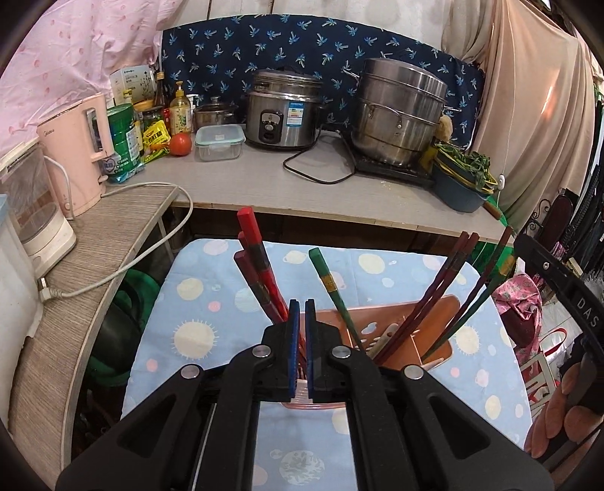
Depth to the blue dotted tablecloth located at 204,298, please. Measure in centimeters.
about 34.2 cm
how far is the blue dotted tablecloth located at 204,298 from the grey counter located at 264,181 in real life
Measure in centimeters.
about 32.9 cm
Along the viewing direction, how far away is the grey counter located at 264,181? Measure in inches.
about 21.9 in
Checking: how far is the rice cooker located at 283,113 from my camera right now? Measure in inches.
about 23.9 in
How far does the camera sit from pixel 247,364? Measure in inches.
about 2.7 in
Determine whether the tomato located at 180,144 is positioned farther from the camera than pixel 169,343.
yes
